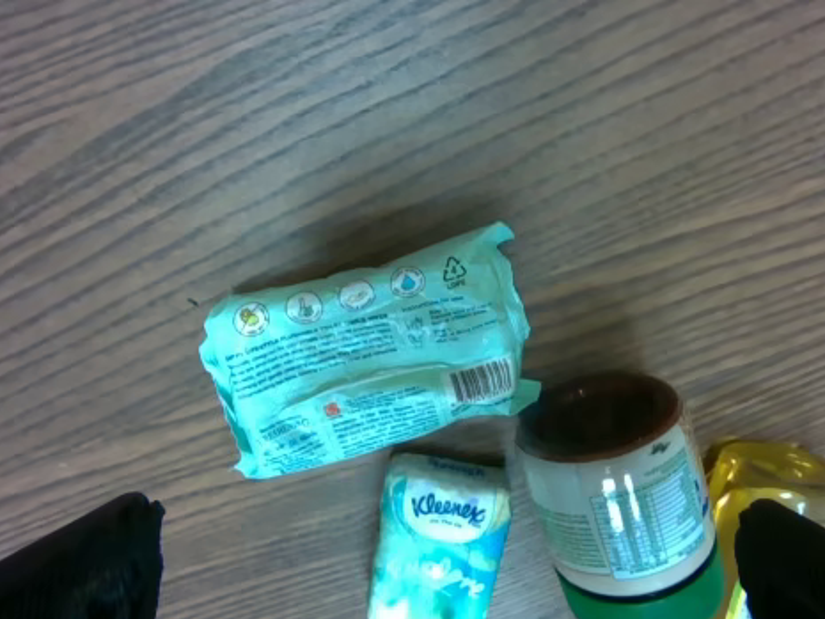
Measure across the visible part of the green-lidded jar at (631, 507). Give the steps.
Actual span: about 5.9 cm
Edges: (546, 530), (705, 488)
Apparent span = sqrt((705 - 546)^2 + (530 - 488)^2) = 164 px
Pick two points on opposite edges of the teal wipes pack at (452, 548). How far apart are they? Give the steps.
Actual span: about 5.0 cm
Edges: (380, 540), (500, 554)
Apparent span = sqrt((500 - 380)^2 + (554 - 540)^2) = 121 px
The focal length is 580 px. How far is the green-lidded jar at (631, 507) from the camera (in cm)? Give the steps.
Depth = focal length * actual span / apparent span = 580 * 5.9 / 164 = 20.9 cm
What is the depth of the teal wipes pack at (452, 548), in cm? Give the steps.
Depth = focal length * actual span / apparent span = 580 * 5.0 / 121 = 24.0 cm
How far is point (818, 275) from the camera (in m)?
0.250
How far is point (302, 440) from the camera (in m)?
0.221
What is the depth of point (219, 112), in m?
0.213
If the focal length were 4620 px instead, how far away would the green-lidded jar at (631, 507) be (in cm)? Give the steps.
Depth = focal length * actual span / apparent span = 4620 * 5.9 / 164 = 166.2 cm
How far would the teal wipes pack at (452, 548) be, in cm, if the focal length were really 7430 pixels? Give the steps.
Depth = focal length * actual span / apparent span = 7430 * 5.0 / 121 = 307.0 cm
